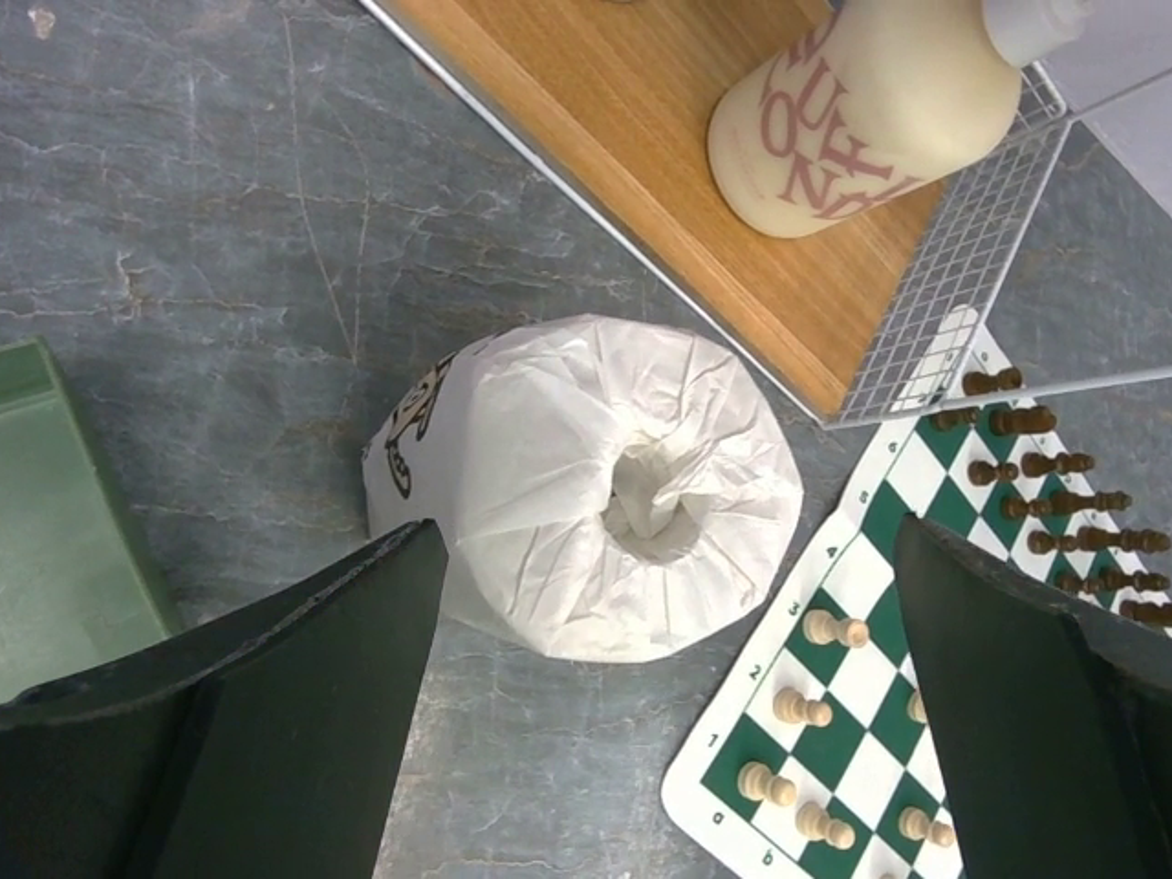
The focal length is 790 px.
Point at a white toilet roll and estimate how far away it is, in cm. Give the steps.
Location: (586, 449)
Edge pixels: (504, 336), (663, 655)
Span in pixels = sqrt((663 - 504)**2 + (655 - 336)**2) = 356 px
Actual span ~ 9.8 cm
Depth = focal length * actual span / span in pixels = 790 * 9.8 / 356 = 21.7 cm
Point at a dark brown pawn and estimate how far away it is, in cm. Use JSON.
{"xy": [1033, 420], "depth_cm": 46.0}
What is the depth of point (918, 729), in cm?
42.8
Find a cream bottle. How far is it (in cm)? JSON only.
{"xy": [878, 105], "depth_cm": 28.3}
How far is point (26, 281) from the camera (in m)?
0.237
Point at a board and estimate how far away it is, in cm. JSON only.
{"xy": [861, 768], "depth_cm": 40.4}
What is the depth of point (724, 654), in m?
0.364
